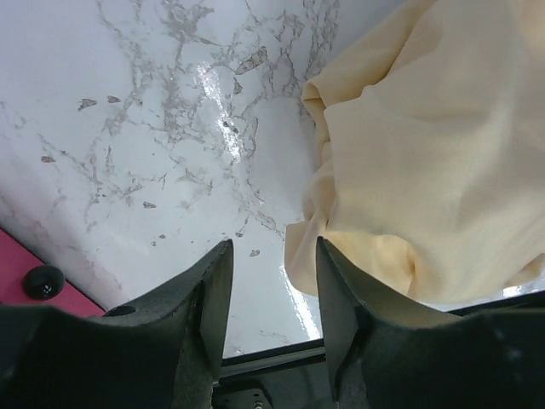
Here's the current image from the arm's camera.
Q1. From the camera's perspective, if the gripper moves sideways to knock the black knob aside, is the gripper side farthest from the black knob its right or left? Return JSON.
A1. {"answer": "right"}

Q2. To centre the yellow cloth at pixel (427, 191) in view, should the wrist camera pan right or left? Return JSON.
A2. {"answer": "right"}

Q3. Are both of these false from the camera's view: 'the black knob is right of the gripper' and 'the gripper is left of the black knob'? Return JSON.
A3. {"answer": "yes"}

